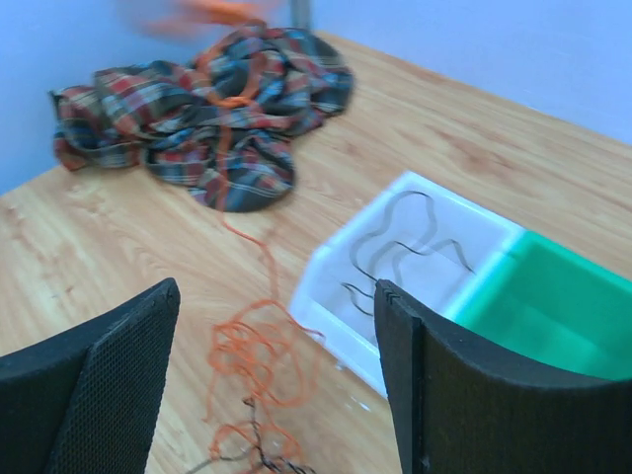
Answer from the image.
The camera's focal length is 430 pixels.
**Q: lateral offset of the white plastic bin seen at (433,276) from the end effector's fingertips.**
14.5 cm to the right

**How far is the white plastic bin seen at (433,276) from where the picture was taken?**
about 42.9 cm

